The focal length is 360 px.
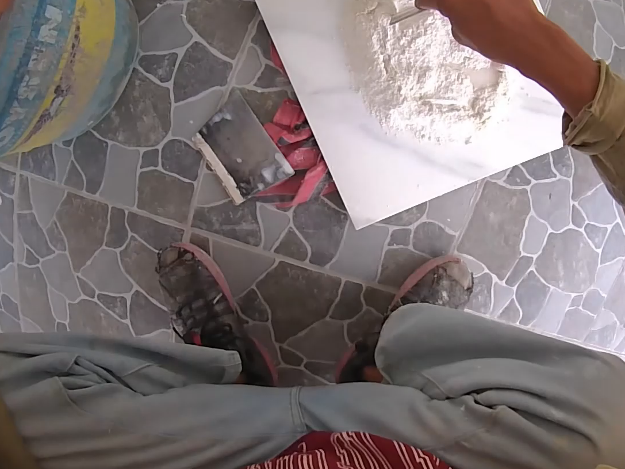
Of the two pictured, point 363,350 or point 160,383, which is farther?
point 363,350

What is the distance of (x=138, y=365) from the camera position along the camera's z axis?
0.29m

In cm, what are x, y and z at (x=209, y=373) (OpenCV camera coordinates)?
(-12.8, 16.0, 39.0)

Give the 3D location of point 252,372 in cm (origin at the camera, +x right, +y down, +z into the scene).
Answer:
(-9.4, 20.0, 49.3)

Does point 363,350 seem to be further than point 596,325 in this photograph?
No

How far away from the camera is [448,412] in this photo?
9.46 inches

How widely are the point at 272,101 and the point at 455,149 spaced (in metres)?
0.26

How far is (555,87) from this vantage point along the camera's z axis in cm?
21.9

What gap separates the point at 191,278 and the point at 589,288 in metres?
0.72

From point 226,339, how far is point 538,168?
54.5 centimetres

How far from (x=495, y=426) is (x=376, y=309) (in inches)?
14.47

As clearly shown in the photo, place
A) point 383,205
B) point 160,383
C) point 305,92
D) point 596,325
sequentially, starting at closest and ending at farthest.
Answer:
1. point 160,383
2. point 305,92
3. point 383,205
4. point 596,325

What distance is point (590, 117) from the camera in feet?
0.64

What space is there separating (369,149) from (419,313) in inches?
8.69

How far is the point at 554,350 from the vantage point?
21.1cm

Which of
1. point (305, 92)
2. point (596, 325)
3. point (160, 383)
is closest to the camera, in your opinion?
point (160, 383)

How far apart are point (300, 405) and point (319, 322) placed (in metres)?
0.18

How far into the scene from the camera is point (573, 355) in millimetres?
192

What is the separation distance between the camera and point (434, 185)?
0.47 metres

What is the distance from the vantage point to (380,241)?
523mm

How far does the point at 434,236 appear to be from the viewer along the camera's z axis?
52.1 centimetres

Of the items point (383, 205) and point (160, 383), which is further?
point (383, 205)

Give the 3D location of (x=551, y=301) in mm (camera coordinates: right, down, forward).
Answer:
(446, 122, 551)
